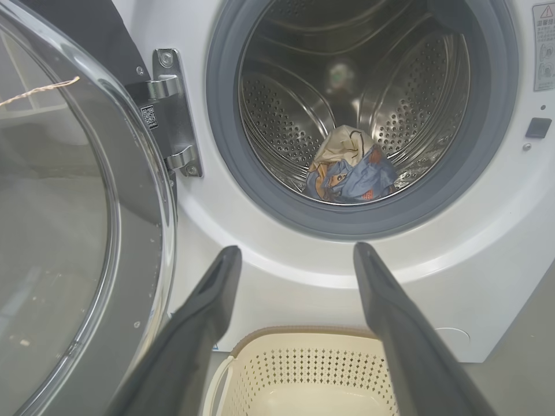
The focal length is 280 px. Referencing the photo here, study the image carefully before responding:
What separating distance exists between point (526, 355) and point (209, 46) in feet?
2.471

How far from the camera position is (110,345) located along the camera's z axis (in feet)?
0.743

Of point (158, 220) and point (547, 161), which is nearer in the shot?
point (158, 220)

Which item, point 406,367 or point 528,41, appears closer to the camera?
point 406,367

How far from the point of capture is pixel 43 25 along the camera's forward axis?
126mm

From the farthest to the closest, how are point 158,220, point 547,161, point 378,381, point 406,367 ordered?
point 378,381 > point 547,161 > point 158,220 > point 406,367

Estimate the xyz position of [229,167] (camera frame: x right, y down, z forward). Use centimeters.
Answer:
(-5.8, -4.9, 35.6)

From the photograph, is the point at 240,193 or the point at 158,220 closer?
the point at 158,220

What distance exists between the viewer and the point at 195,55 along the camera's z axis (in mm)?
286

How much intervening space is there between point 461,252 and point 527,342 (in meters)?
0.382

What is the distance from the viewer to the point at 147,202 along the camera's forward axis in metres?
0.204

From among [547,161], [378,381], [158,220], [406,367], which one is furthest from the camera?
[378,381]

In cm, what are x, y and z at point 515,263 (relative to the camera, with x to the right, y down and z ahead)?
(32.5, 7.7, 35.8)

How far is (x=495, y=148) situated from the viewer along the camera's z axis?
0.969ft

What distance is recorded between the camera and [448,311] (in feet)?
1.386

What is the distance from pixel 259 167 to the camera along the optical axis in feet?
1.242

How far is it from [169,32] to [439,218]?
1.230 ft

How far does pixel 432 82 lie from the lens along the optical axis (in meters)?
0.567

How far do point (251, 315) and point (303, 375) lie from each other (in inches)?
5.79

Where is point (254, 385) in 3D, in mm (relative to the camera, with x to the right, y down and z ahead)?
(-37, 293, 478)

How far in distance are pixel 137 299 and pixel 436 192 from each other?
33.8 cm

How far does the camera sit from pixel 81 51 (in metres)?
0.135

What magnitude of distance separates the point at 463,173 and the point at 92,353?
403 millimetres
